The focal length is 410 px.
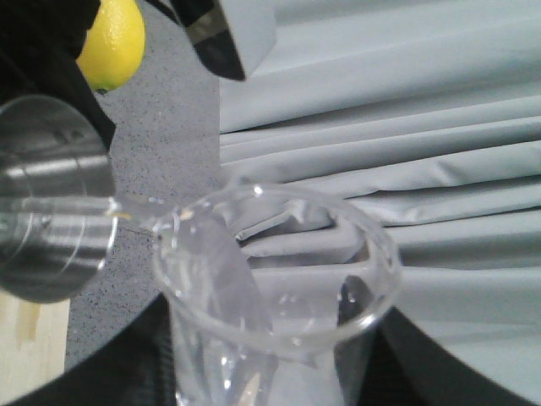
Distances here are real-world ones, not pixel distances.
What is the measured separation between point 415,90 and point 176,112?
37.2cm

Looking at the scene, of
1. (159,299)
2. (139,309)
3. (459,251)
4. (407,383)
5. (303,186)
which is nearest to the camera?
(407,383)

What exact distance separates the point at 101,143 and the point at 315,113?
60.5cm

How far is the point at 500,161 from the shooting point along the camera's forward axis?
0.578 metres

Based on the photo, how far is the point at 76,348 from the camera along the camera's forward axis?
13.52 inches

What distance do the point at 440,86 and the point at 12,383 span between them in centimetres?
64.3

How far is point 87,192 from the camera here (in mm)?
114

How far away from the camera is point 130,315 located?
0.418 meters

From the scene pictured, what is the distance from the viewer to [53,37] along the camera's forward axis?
128 millimetres

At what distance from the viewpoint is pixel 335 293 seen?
11.2 centimetres

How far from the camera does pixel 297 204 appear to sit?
150 mm

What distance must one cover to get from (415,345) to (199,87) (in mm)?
612

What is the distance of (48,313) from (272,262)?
0.238 meters

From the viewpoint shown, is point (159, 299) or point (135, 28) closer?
point (159, 299)

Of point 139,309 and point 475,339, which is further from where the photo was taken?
point 475,339

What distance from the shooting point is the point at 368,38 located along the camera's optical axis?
27.81 inches

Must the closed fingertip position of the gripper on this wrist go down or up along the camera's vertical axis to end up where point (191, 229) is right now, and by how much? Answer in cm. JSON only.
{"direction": "up", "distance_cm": 2.4}

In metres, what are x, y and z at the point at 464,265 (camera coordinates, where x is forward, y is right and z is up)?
(0.585, 0.268, -0.100)

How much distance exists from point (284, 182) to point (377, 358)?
1.937 ft

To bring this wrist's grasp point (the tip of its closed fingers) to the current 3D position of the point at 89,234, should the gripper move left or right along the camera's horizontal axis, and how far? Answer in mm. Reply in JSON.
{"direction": "left", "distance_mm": 50}

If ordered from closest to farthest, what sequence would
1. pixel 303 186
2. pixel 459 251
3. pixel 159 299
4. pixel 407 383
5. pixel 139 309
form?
pixel 407 383 → pixel 159 299 → pixel 139 309 → pixel 459 251 → pixel 303 186

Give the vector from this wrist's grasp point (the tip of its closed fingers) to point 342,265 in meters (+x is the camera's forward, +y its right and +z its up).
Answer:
(0.014, 0.021, 0.009)

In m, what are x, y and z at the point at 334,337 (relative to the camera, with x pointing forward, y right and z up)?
(0.084, 0.012, -0.029)

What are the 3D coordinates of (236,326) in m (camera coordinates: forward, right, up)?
(0.097, -0.009, -0.031)

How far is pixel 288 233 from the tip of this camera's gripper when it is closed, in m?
0.032

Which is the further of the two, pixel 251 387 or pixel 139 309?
pixel 139 309

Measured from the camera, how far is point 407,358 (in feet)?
0.250
